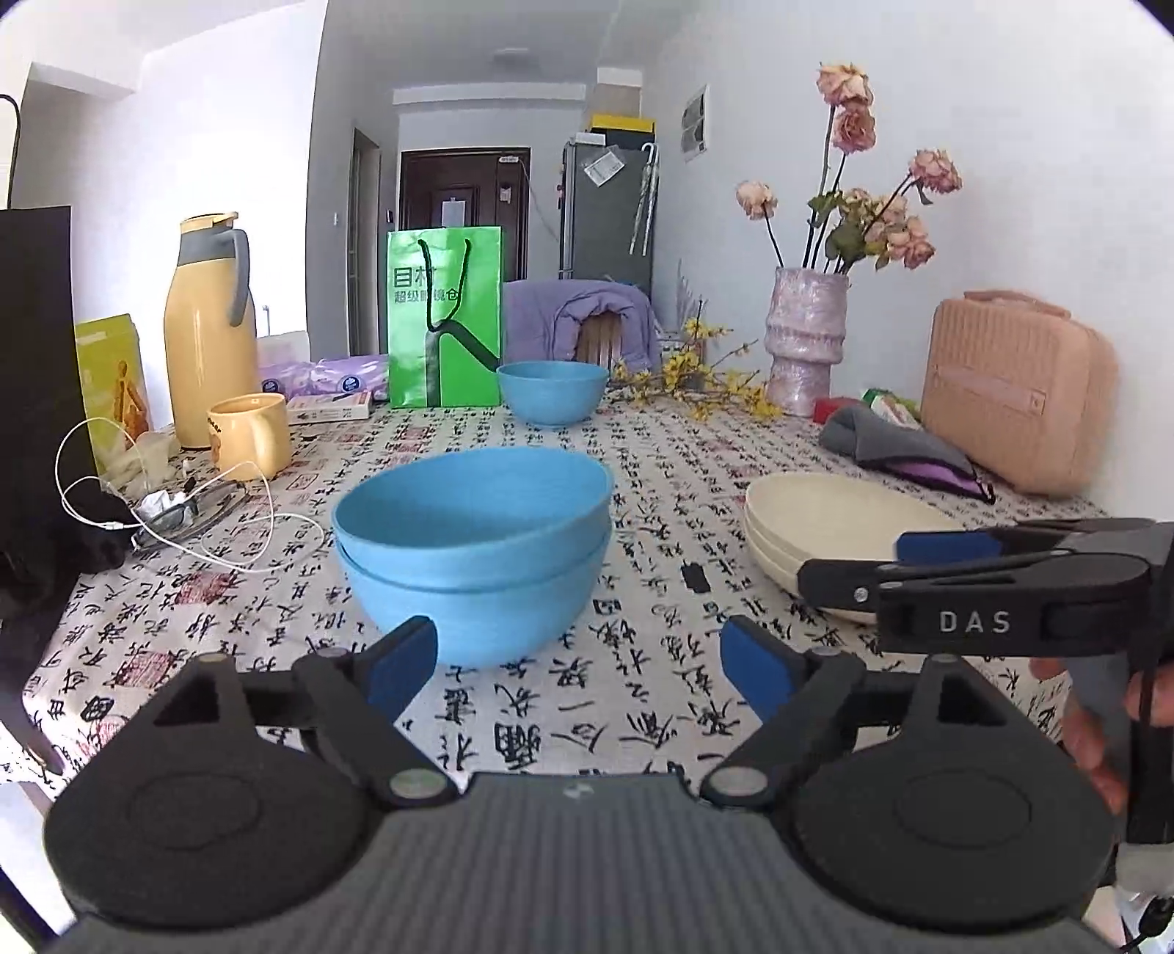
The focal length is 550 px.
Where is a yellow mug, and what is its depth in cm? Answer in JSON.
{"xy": [250, 425], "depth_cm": 48.2}
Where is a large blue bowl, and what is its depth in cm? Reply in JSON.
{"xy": [483, 627], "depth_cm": 23.2}
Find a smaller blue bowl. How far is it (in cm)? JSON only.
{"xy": [544, 392], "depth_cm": 65.4}
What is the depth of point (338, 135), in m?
2.62
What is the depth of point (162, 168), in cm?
205.9
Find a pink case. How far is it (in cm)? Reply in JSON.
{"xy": [1021, 382], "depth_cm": 51.9}
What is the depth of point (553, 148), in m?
4.25
